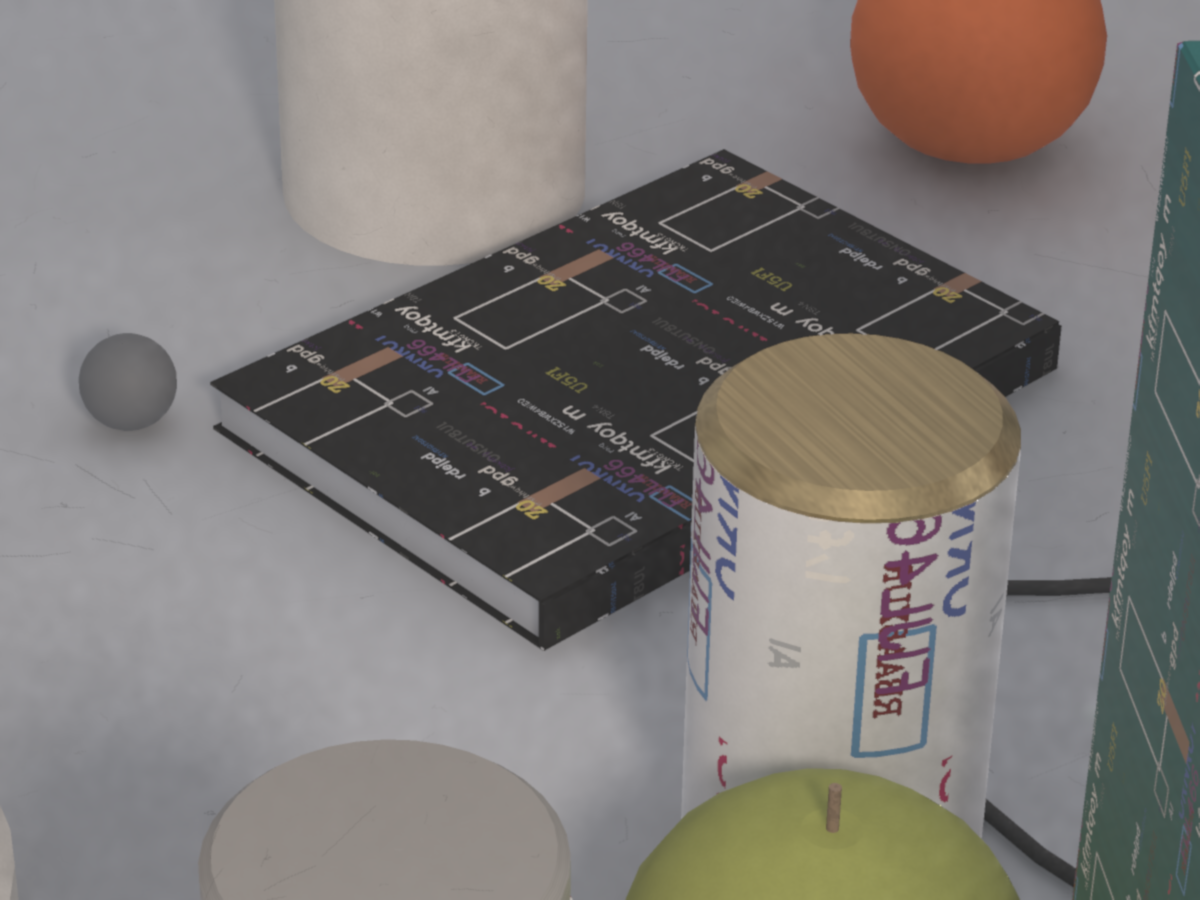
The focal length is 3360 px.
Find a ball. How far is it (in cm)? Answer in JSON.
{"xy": [127, 382], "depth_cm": 87.2}
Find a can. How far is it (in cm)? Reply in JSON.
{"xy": [849, 569], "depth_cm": 66.2}
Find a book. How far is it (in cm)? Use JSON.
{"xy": [593, 383], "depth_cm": 88.4}
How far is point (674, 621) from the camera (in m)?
0.823
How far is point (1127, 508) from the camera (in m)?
0.542
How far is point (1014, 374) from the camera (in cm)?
90.7
